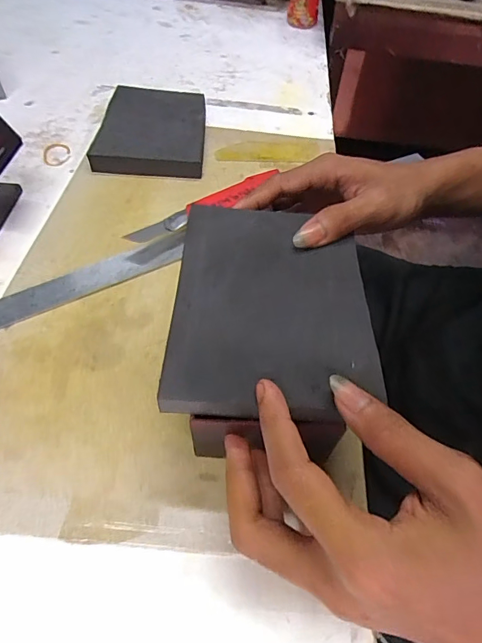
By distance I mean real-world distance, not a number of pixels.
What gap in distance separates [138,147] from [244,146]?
0.412ft

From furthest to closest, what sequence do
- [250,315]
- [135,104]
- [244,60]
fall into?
[244,60]
[135,104]
[250,315]

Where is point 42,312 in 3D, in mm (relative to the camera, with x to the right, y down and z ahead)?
(-155, -9, 333)

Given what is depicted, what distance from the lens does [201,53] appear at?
0.649 m

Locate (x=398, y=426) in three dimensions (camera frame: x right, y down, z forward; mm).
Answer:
(70, 46, 187)

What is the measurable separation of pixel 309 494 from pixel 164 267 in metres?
0.241

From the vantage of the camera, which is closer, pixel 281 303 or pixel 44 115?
pixel 281 303

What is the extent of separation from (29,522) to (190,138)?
0.379 meters

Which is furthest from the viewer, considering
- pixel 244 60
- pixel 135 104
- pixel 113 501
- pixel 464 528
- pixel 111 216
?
pixel 244 60

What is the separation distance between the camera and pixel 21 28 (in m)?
0.674

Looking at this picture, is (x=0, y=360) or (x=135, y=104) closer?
(x=0, y=360)

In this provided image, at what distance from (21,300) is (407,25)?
0.693 metres

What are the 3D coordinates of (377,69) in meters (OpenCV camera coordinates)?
(0.360, -0.664, 1.018)

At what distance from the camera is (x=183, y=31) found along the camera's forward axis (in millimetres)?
704

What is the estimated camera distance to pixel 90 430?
0.281 metres

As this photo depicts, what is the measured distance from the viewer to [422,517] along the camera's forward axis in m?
0.173

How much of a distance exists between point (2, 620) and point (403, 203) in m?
0.331

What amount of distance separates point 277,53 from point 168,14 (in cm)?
27.0

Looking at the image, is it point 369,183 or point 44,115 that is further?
point 44,115

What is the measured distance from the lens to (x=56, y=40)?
25.78 inches

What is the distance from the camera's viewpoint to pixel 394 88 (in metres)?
1.076

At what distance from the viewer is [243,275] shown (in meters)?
0.252

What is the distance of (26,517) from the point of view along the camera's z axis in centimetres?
25.4
